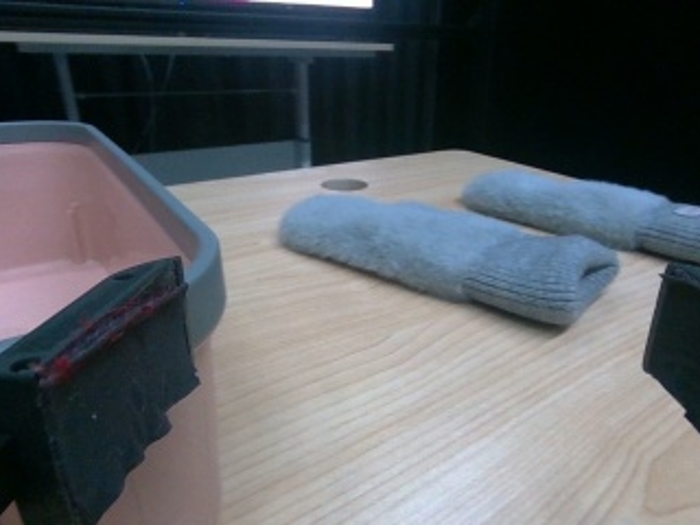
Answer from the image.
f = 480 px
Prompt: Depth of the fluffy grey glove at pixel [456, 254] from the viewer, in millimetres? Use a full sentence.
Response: Seen from the camera, the fluffy grey glove at pixel [456, 254] lies at a depth of 281 mm.

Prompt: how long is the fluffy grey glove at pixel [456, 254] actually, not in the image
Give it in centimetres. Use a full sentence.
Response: The longest visible dimension of the fluffy grey glove at pixel [456, 254] is 21.3 cm.

